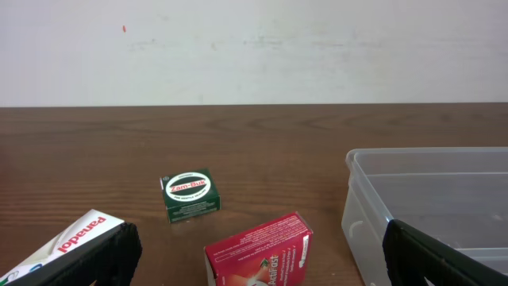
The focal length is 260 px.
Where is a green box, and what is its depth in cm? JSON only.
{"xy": [191, 195], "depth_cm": 31.3}
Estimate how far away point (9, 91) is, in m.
0.561
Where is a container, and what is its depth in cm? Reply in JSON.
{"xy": [436, 187], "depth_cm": 30.0}
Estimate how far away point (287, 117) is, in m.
0.566
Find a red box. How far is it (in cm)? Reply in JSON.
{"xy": [259, 258], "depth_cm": 19.5}
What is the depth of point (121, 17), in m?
0.506
